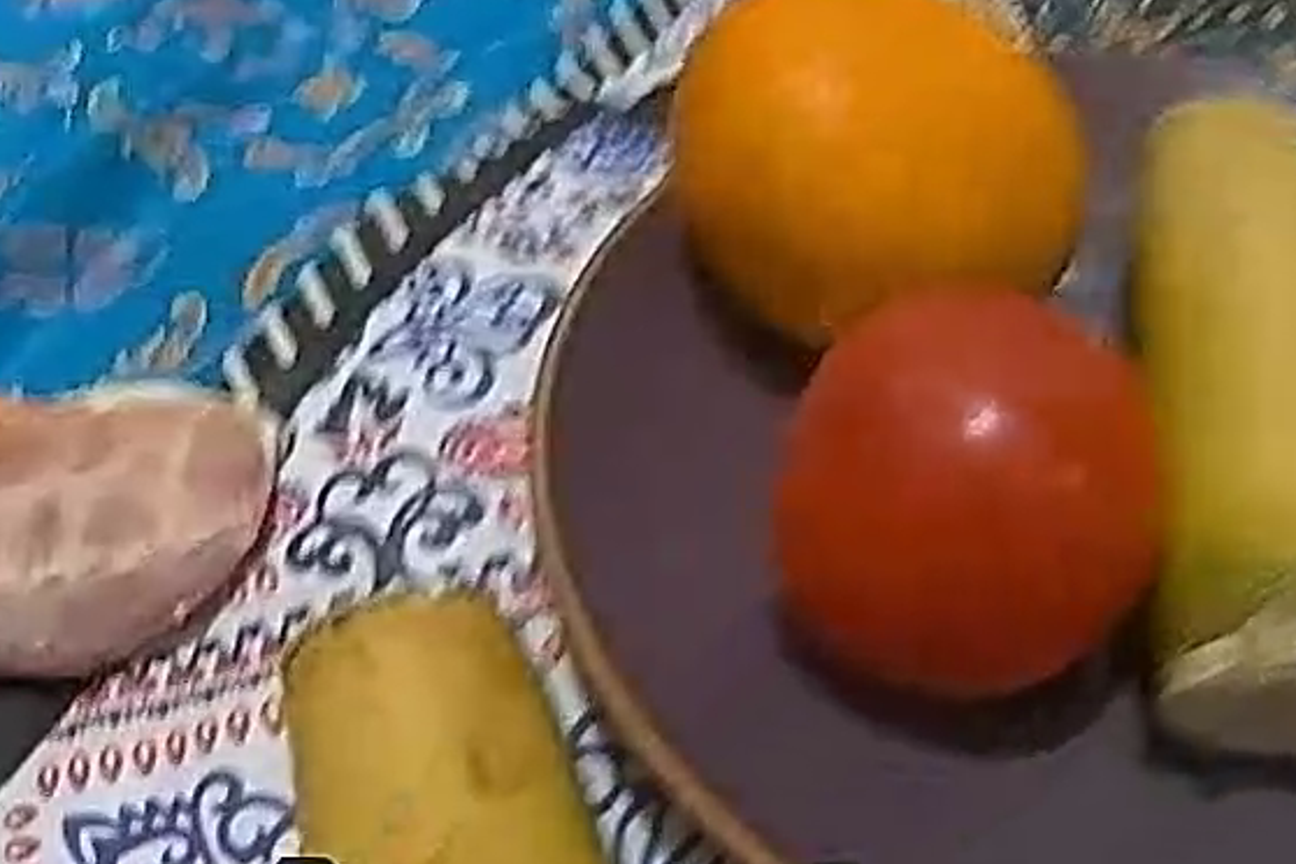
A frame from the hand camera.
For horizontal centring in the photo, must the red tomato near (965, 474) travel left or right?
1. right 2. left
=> 2. left
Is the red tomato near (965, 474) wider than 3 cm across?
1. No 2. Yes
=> 2. Yes
